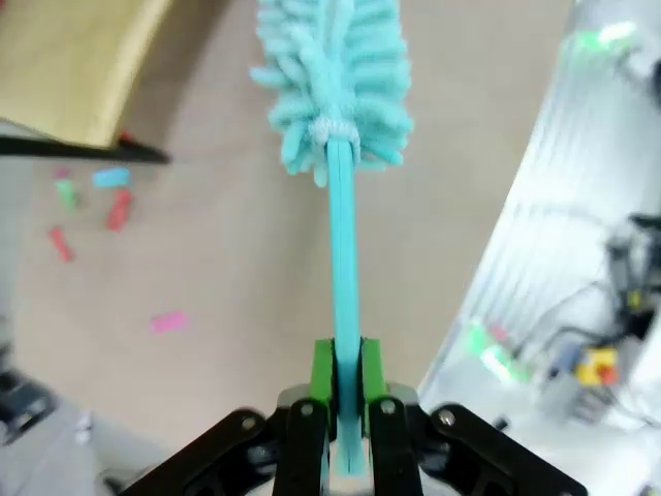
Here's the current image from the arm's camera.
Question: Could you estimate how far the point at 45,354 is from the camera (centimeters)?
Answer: ~42.9 cm

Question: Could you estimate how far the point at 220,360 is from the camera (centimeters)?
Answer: ~45.0 cm

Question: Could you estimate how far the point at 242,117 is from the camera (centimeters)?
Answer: ~39.4 cm

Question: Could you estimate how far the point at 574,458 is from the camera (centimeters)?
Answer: ~32.2 cm

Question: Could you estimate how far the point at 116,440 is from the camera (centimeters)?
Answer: ~145.7 cm

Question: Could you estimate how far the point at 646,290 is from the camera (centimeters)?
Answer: ~63.9 cm

